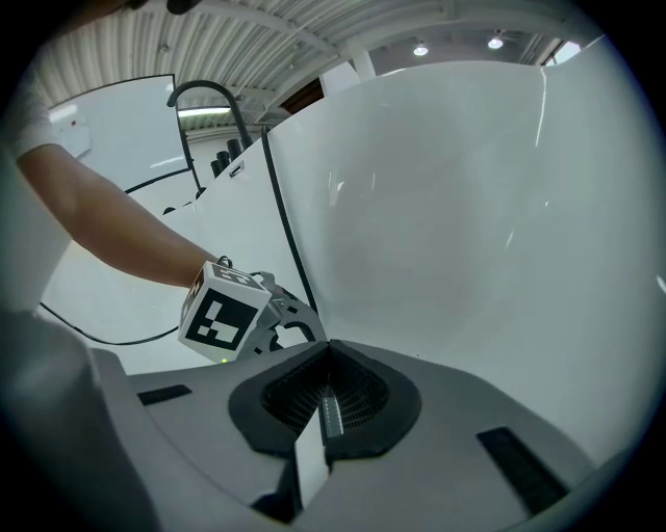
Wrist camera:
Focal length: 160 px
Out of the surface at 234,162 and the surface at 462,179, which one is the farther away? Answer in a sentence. Measured from the camera, the farther of the surface at 234,162 and the surface at 462,179 is the surface at 234,162.
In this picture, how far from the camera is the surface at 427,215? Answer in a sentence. The camera sees the surface at 427,215 at a depth of 20.4 centimeters.
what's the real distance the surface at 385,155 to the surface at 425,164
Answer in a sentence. Measured point to point, the surface at 385,155 and the surface at 425,164 are 6.0 centimeters apart.
